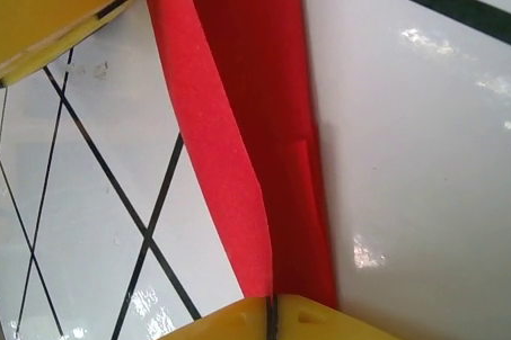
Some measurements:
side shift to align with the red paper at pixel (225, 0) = 0.011 m to the left.
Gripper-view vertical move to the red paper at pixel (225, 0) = Up.
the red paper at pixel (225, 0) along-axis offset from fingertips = 0.040 m.
